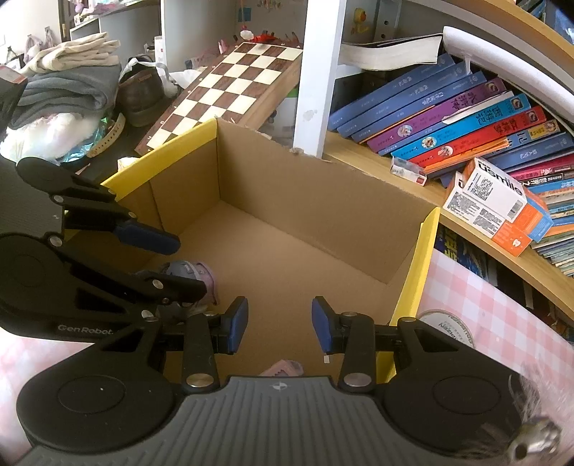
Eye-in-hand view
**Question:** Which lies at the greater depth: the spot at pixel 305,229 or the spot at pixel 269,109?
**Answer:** The spot at pixel 269,109

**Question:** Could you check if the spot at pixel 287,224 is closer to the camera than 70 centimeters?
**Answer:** Yes

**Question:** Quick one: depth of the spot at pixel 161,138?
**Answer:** 34.5 centimeters

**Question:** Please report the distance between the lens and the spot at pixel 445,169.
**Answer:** 32.4 centimeters

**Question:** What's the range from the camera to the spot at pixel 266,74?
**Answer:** 33.6 centimeters

